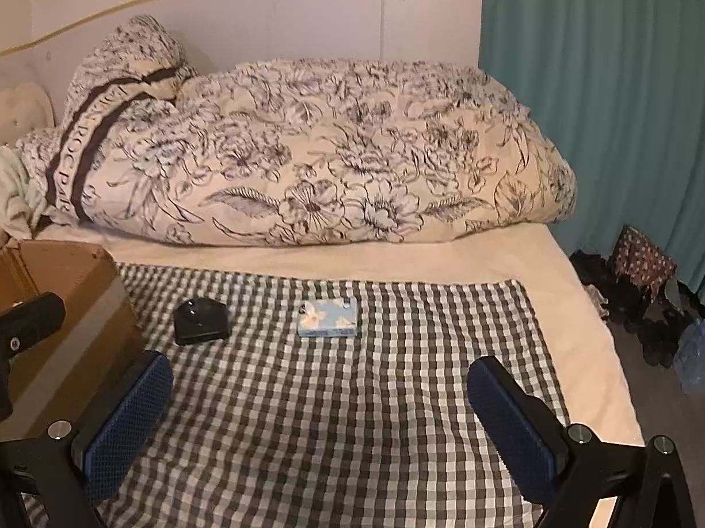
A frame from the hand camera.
The checked cloth lies at roughly 0.320 m from the camera.
Measured along its longest side, the flat pale-blue packet is about 0.074 m.
Between the flat pale-blue packet and the rolled floral duvet, the one that comes first in depth is the flat pale-blue packet.
Going straight from the checked cloth located at (322, 442) to the rolled floral duvet located at (322, 160) covers 0.435 m.
The depth of the cream bed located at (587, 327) is 0.393 m.
